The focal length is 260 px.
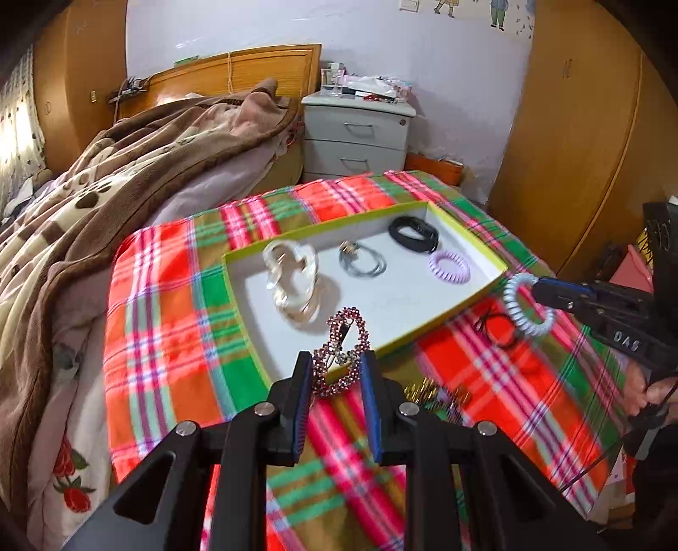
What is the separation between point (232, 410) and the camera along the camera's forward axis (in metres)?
0.175

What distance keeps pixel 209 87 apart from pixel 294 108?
2.430 feet

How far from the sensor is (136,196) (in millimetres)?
378

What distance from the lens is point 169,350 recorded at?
0.657 ft

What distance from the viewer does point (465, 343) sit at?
0.749ft

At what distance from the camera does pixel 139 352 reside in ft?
0.633

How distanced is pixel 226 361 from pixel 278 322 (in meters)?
0.058

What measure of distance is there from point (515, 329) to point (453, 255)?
120mm

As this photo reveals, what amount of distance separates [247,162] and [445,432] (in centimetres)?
69.7

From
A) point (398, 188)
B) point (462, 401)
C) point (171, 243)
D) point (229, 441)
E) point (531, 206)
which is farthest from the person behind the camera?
point (531, 206)

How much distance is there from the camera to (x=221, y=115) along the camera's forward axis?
2.592 feet

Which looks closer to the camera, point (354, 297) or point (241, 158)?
point (354, 297)

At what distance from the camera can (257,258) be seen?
264mm

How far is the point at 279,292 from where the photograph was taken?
20.3cm

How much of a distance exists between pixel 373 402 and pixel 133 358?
233 millimetres

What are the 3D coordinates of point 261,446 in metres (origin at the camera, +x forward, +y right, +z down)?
(0.061, -0.021, 0.043)

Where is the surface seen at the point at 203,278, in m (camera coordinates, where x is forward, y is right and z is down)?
(0.261, -0.144, -0.015)

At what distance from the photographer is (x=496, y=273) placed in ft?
0.891

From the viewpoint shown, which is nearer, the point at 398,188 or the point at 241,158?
the point at 398,188

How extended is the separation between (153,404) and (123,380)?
0.045 metres

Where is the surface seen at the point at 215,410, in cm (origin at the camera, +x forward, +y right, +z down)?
(17.2, -9.3, 9.3)

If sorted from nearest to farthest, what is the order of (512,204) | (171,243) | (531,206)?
(171,243) < (531,206) < (512,204)

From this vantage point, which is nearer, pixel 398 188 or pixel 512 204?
pixel 398 188
